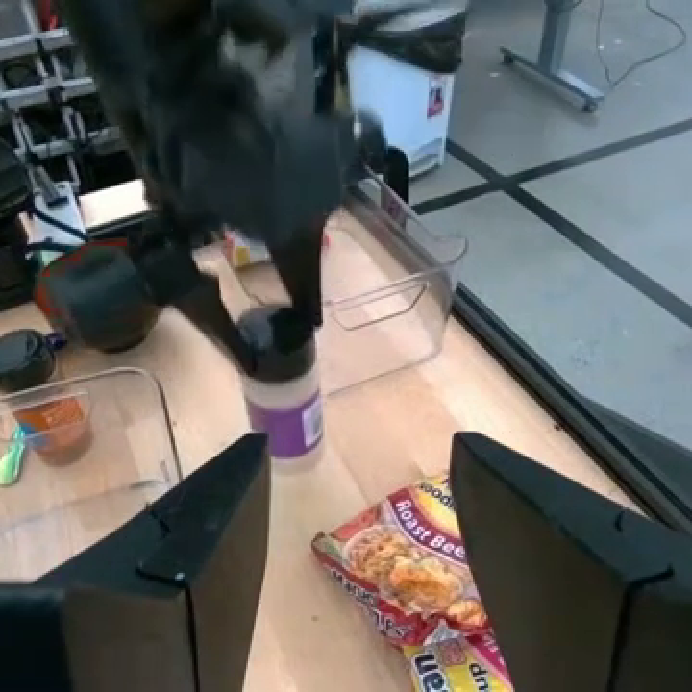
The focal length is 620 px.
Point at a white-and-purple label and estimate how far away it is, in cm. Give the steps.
Location: (289, 425)
Edge pixels: (255, 431), (322, 422)
Apparent size = sqrt((322 - 255)^2 + (431 - 422)^2) = 68 px
True size: about 4.0 cm
Depth = focal length * true size / apparent size = 620 * 4.0 / 68 = 36.5 cm
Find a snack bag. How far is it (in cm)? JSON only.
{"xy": [393, 554], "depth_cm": 35.1}
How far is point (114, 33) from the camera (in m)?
0.233
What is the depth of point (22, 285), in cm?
62.2
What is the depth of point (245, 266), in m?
0.635
